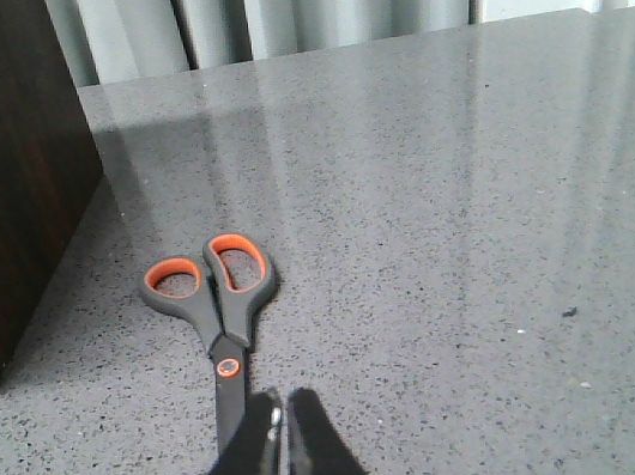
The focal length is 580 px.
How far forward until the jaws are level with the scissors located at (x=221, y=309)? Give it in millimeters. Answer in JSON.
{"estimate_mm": 195}

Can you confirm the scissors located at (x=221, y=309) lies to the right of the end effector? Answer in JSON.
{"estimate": false}

